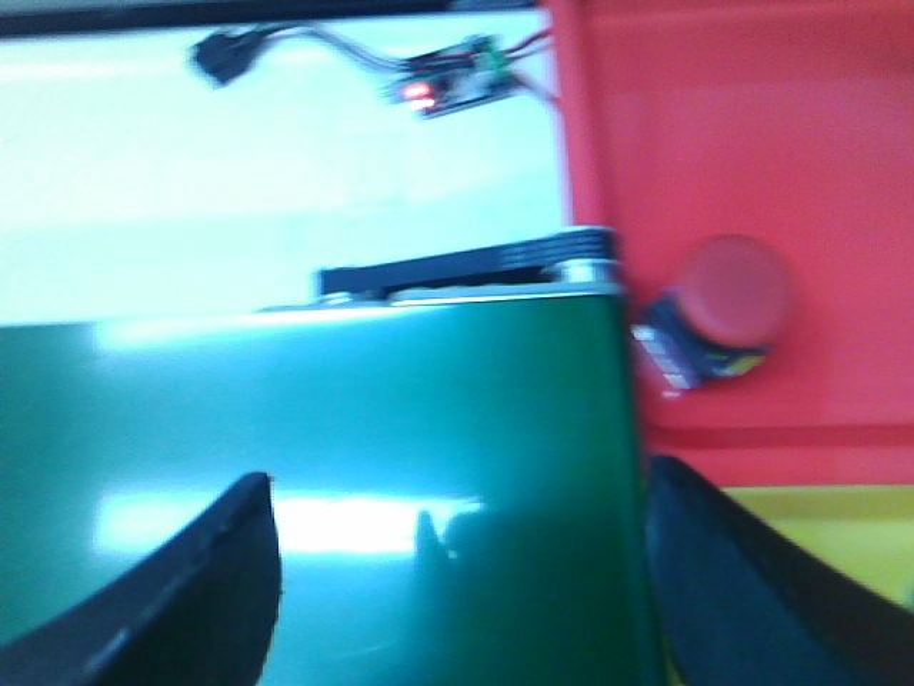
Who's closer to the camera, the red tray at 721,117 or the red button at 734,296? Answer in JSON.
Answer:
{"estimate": "red button"}
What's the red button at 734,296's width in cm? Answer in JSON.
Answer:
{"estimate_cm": 3.5}
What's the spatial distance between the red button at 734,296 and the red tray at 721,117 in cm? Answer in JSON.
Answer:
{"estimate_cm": 13.8}
